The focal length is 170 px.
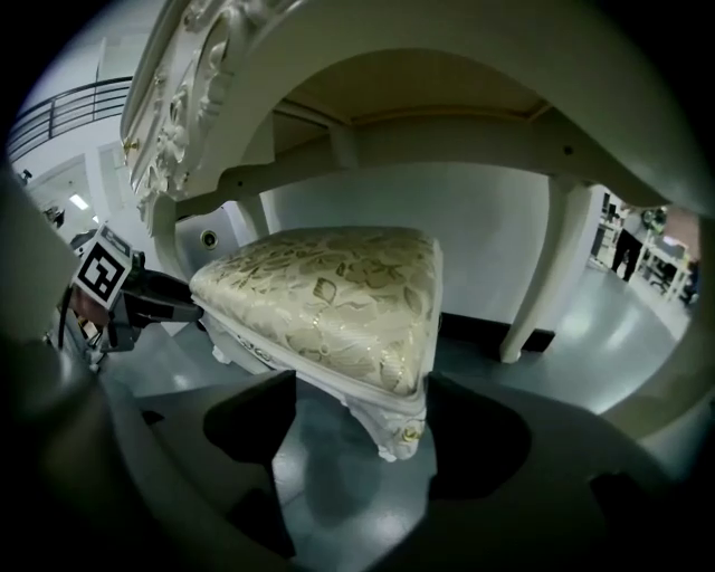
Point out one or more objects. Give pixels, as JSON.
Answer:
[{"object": "stool", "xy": [335, 291]}]

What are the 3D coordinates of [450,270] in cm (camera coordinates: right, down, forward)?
(25.9, -4.5, 44.5)

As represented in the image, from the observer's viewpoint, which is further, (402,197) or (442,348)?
(442,348)

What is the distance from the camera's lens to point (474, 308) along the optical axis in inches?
18.26

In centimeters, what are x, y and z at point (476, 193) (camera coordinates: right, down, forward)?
(27.5, -22.0, 32.2)

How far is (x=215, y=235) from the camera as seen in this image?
54.8 centimetres

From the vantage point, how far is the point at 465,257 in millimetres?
408

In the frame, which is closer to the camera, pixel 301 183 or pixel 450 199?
pixel 450 199

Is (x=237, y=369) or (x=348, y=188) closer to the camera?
(x=348, y=188)

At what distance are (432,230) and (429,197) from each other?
0.09 meters

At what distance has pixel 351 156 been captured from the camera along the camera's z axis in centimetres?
31.4

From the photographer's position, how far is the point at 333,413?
404 millimetres

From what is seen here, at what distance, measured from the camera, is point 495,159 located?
8.63 inches

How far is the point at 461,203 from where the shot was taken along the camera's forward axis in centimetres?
34.9

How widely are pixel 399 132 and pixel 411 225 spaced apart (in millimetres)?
228

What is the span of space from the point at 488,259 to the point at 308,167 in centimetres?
52.8

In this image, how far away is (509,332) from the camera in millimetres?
385

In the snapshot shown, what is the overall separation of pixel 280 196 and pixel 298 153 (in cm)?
24.5
